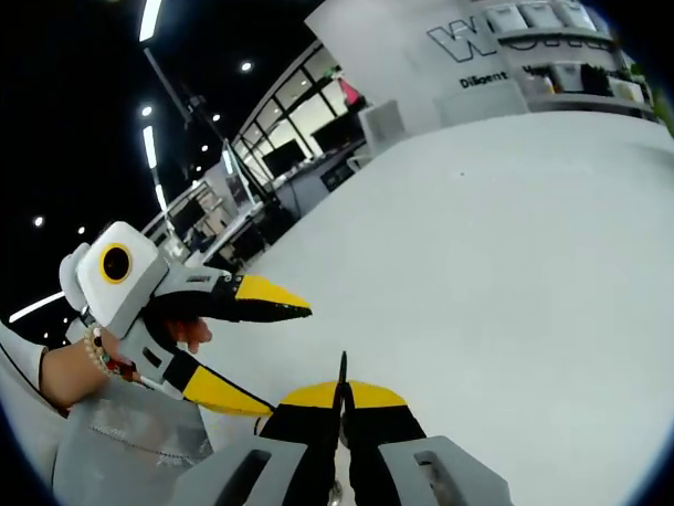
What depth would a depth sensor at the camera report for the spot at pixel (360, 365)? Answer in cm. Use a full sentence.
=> The distance between the lens and the spot at pixel (360, 365) is 19.5 centimeters.
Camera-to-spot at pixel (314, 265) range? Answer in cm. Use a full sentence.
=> The camera sees the spot at pixel (314, 265) at a depth of 41.3 centimeters.
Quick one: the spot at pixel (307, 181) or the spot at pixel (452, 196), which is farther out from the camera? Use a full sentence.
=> Between the spot at pixel (452, 196) and the spot at pixel (307, 181), the greater distance from the camera belongs to the spot at pixel (307, 181).
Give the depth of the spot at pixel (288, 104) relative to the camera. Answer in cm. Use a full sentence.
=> In camera coordinates, the spot at pixel (288, 104) has a depth of 337.7 centimeters.
